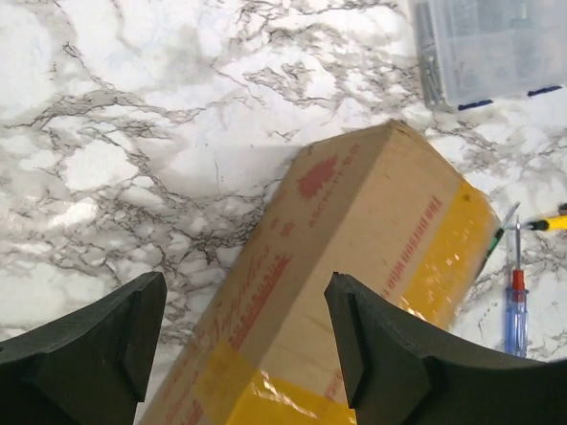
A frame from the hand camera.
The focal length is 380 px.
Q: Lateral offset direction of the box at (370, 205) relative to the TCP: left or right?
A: right
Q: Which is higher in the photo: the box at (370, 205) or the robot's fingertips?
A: the box at (370, 205)
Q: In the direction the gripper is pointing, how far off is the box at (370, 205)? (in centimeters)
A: 8.9
